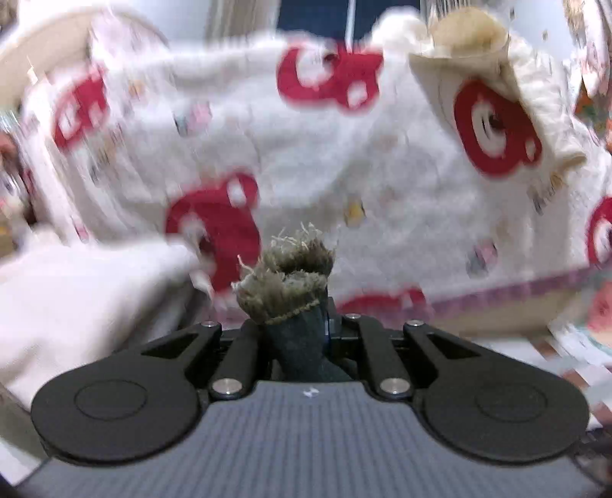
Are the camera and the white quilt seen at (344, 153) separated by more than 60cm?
No
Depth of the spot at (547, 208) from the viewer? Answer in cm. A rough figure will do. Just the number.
44
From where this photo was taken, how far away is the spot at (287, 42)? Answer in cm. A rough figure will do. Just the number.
44
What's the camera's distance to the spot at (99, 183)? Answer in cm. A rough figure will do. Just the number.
55
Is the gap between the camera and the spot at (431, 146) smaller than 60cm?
Yes
